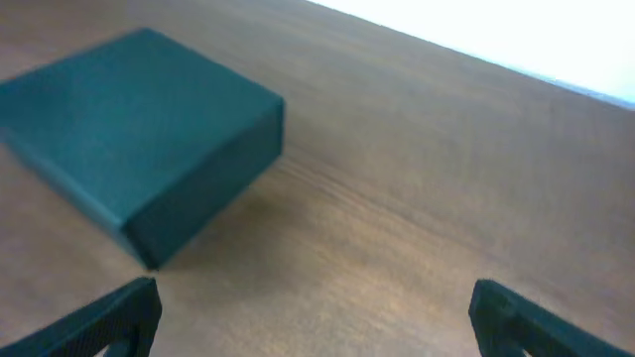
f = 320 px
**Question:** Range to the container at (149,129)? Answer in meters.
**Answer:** 0.269

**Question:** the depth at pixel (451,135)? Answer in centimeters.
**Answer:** 42.9

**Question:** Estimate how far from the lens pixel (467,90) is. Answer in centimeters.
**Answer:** 50.0

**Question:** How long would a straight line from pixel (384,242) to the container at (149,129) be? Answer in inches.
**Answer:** 9.3

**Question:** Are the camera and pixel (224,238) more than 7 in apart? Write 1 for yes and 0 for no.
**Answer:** 1

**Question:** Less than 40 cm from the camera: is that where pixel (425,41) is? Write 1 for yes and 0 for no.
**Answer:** 0

